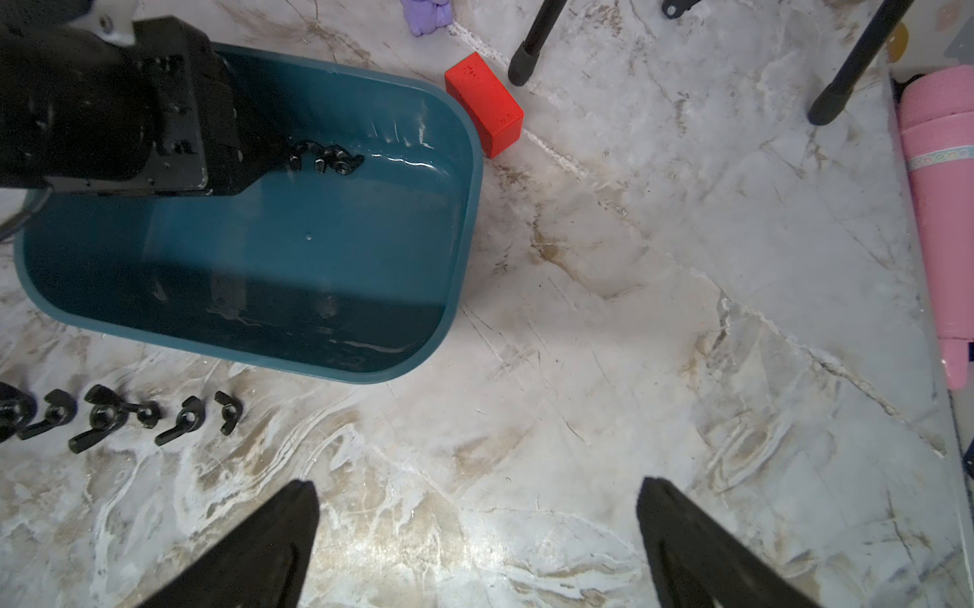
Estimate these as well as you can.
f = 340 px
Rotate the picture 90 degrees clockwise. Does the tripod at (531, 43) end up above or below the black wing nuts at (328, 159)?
below
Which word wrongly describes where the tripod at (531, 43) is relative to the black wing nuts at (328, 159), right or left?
left
